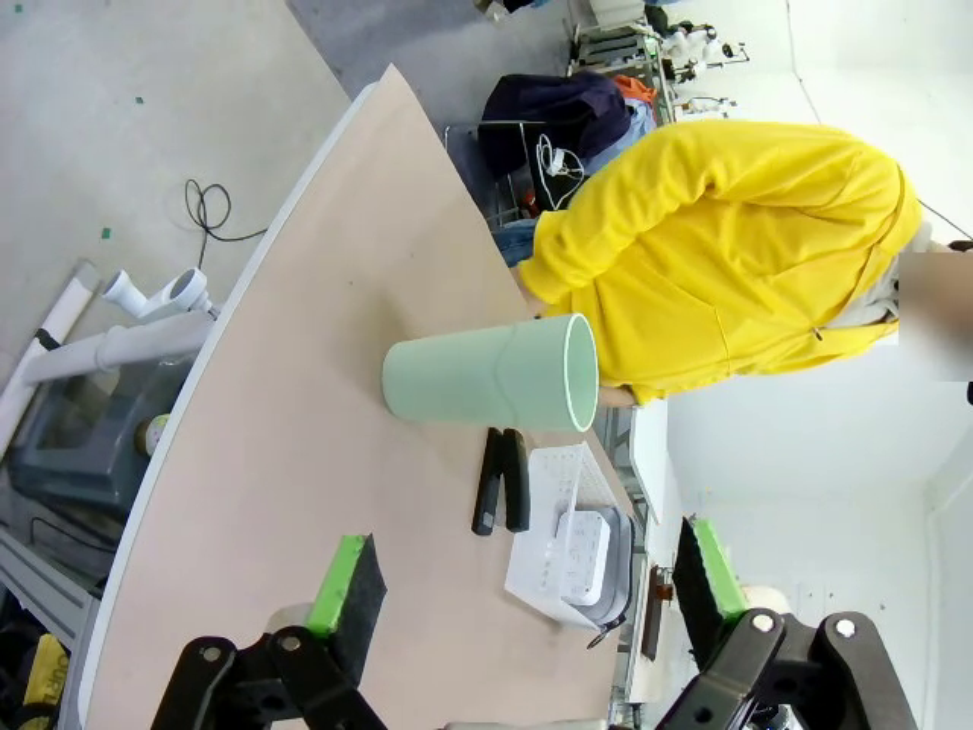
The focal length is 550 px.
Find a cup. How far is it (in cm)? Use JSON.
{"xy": [487, 376], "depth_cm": 39.3}
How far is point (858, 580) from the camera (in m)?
3.021
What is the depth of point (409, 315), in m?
0.485
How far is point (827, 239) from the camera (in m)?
0.663
